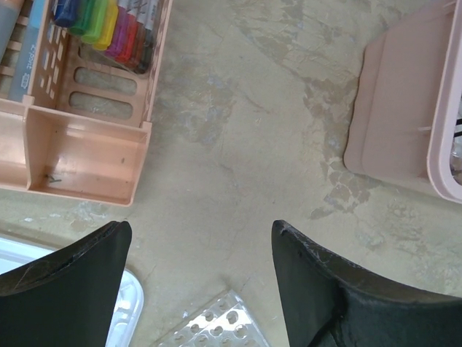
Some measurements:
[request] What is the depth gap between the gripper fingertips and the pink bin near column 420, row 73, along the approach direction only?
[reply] around 18.1 centimetres
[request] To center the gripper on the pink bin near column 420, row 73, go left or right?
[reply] right
